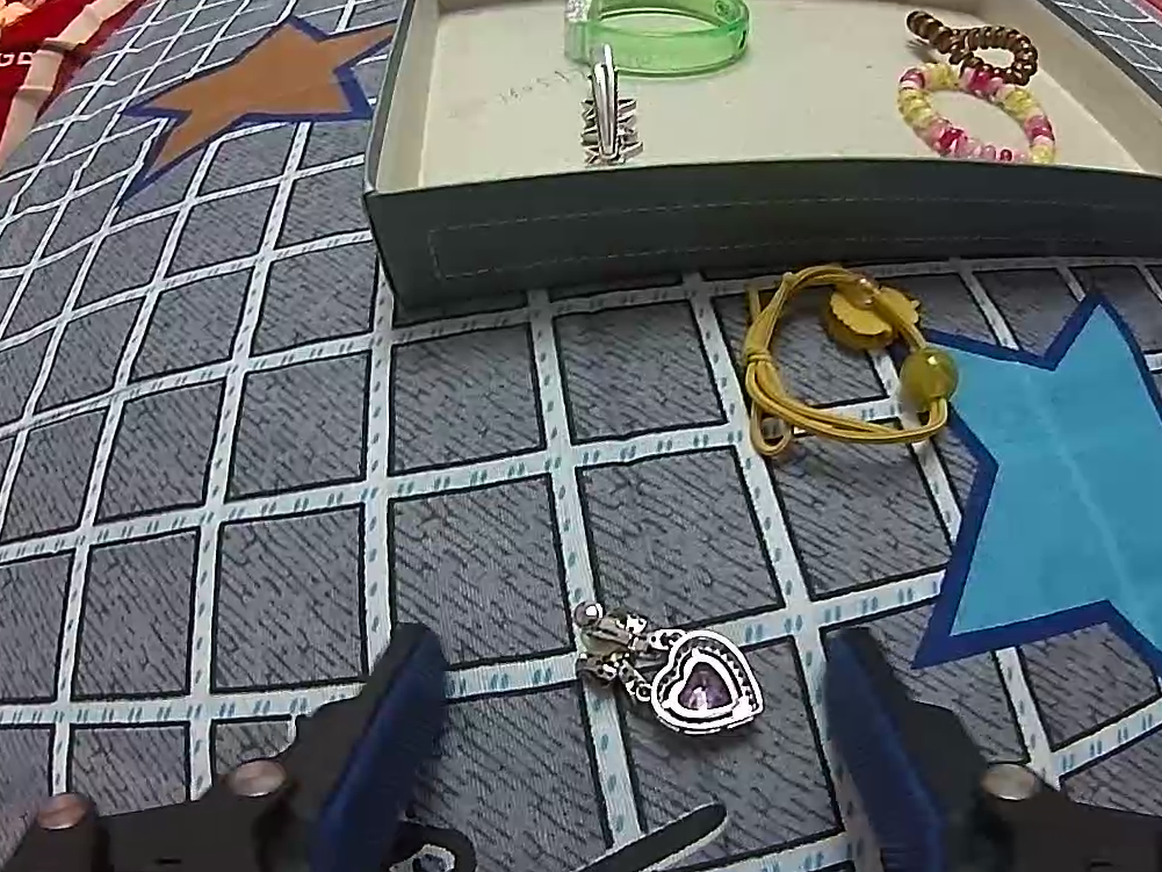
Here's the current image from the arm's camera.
1. Which direction, right or left, would you tug the blue star to get it nearer the middle of the image? Answer in JSON.
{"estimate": "left"}
2. If the arm swaps the places of the blue star and the silver heart earring, which way does the blue star travel in the image, right or left? Answer in JSON.
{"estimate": "left"}
3. Where should a text box go to avoid covering the green tray @ (814,223), right or left? Answer in JSON.
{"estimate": "left"}
4. Suppose a depth-based mist overlay is applied to the picture. Which of the silver hair clip or the silver heart earring would be hidden less by the mist? Answer in JSON.
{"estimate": "the silver heart earring"}
5. Suppose you list the objects from nearest to farthest relative to the camera. Is the silver heart earring listed later than the silver hair clip? Answer in JSON.
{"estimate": "no"}
